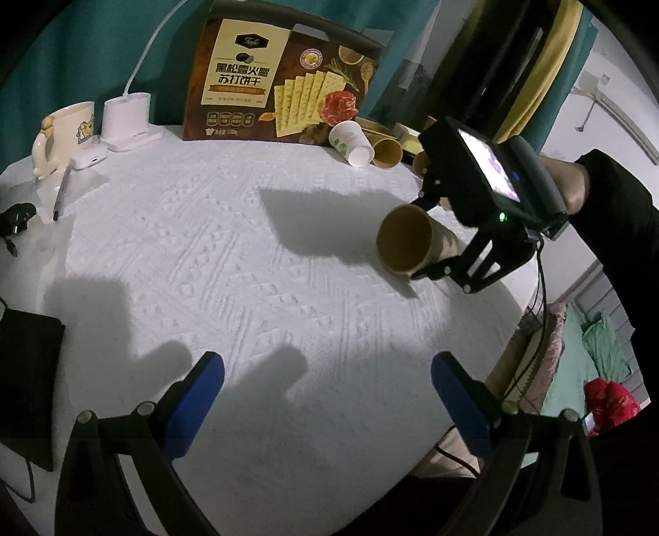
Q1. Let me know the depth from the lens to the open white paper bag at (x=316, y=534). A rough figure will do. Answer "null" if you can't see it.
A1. null

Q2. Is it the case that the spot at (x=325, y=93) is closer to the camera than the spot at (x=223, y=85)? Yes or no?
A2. No.

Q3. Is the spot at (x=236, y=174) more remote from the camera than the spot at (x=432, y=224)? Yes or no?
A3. Yes.

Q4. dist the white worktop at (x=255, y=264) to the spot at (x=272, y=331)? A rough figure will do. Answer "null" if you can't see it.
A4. My estimate is 6 cm.

